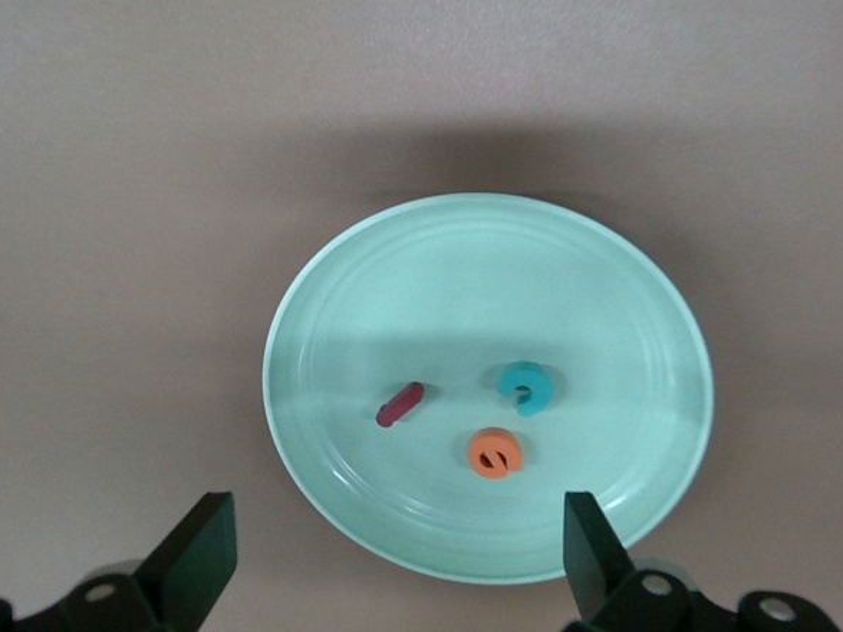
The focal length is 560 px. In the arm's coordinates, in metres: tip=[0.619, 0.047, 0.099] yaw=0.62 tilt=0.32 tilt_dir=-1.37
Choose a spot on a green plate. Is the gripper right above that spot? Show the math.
Green plate: pixel (443, 290)
Spot straight below the gripper: (443, 344)
Offset right in the image: about 0.000 m
Offset up in the image: about 0.027 m
Image right, in the arm's axes = (cos(yaw), sin(yaw)) = (cos(0.62), sin(0.62)) = (0.814, 0.581)
Image up, in the arm's axes = (-sin(yaw), cos(yaw)) = (-0.581, 0.814)
Move = offset right * image right + offset up * image up = 0.000 * (0.814, 0.581) + 0.027 * (-0.581, 0.814) = (-0.016, 0.022) m
Target = tip + move = (0.619, 0.047) + (-0.016, 0.022) = (0.603, 0.069) m
Distance to move = sqrt((-0.016)^2 + 0.022^2) = 0.027 m
Lined up (within 0.02 m)? 0.027 >= 0.02, so no
